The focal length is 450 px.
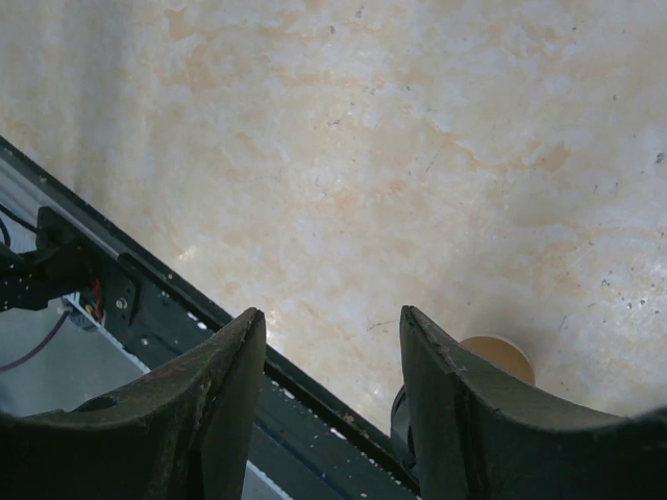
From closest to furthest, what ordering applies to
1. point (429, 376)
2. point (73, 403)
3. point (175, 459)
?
point (175, 459) < point (429, 376) < point (73, 403)

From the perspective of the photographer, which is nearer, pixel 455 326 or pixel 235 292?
pixel 455 326

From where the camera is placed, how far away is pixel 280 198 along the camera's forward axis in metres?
0.408

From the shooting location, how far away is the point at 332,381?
428 mm

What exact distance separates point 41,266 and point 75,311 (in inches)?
5.20

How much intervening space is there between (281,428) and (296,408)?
0.118 ft

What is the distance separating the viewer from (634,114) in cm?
26.2

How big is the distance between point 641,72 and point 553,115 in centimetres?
5.0

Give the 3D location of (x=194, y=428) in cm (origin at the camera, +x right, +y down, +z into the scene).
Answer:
(-2.3, 3.0, 7.6)

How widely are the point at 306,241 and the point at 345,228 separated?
0.042 m

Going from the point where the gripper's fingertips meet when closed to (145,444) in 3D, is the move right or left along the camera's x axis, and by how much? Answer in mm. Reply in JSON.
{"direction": "left", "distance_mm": 23}

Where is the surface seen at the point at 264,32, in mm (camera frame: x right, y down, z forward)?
(-58, -182, 378)

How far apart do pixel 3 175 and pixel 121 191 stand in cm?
25.8

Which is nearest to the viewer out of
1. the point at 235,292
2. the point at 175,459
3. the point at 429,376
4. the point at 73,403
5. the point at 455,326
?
the point at 175,459

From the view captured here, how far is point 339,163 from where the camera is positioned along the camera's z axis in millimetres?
370

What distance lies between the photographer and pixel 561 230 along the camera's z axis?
297 mm

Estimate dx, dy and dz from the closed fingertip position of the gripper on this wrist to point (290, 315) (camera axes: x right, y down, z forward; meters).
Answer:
(-0.041, 0.041, 0.286)

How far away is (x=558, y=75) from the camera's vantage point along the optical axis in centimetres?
27.8

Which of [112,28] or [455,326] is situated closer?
[455,326]

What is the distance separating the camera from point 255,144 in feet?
1.340

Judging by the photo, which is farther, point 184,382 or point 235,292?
point 235,292

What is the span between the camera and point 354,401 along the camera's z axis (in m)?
0.419

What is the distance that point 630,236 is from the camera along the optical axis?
0.277 m

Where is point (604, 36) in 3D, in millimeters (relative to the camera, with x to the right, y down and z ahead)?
(161, -126, 261)

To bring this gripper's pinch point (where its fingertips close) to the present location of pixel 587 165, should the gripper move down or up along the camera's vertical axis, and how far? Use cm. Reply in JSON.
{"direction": "up", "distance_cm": 7.5}

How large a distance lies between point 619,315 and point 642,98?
0.136 m

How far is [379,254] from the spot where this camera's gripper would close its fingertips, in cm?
22.6
